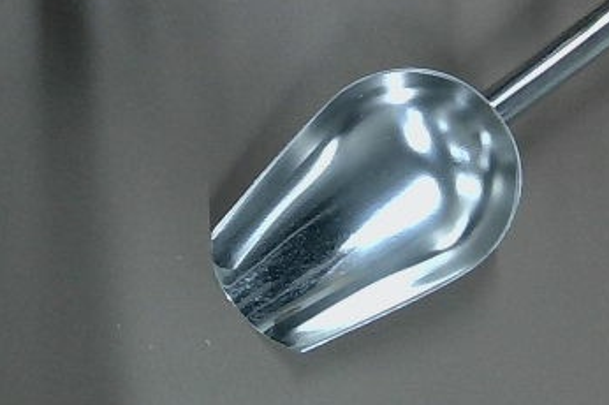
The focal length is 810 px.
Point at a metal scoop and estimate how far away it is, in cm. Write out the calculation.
Pixel: (393, 192)
Endpoints: (416, 69), (501, 239)
Apparent size = sqrt((501 - 416)^2 + (239 - 69)^2) = 190 px
Real size ≈ 8.5 cm
Distance from the camera = focal length * real size / apparent size = 810 * 8.5 / 190 = 36.2 cm
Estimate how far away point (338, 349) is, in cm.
39.8
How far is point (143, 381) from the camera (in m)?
0.394
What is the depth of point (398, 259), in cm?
38.4
